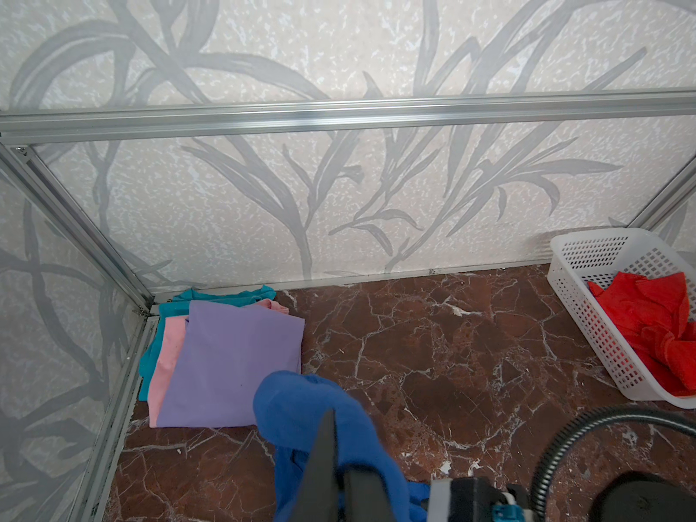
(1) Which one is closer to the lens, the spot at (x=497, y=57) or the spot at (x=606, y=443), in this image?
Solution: the spot at (x=497, y=57)
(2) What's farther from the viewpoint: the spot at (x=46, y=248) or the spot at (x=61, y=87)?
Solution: the spot at (x=46, y=248)
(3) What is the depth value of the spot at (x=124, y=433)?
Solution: 20.1in
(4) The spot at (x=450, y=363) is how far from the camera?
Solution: 23.7in
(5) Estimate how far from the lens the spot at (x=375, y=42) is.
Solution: 15.6in
